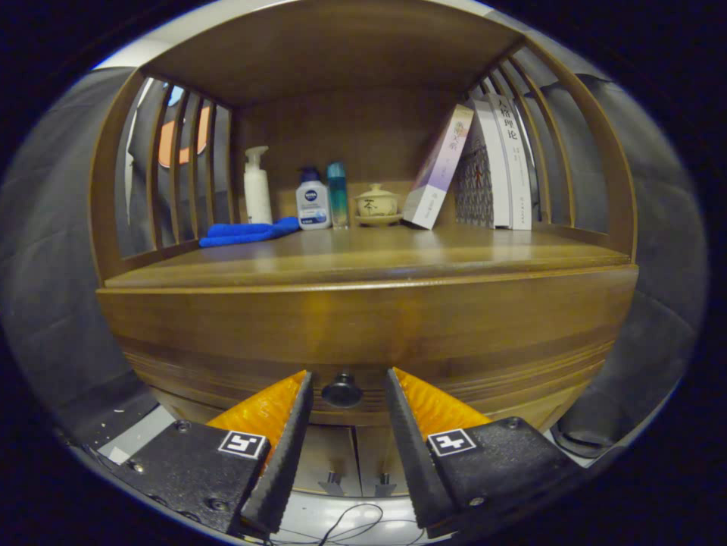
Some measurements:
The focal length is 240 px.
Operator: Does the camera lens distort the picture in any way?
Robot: Yes, it has a strong fisheye look, with curved lines and dark corners around a rounded view.
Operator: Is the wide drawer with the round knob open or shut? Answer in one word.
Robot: Shut
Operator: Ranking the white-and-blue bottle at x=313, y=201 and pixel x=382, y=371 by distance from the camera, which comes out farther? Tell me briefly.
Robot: The white-and-blue bottle at x=313, y=201, by depth.
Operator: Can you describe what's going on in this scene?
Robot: A two-fingered gripper with orange and black fingers is held in front of a wooden cabinet, with its fingers on either side of a drawer knob. On the open shelf above are a few toiletry bottles, a blue cloth, a lidded cup and some books, one of them leaning. Dark fabric hangs around the cabinet.
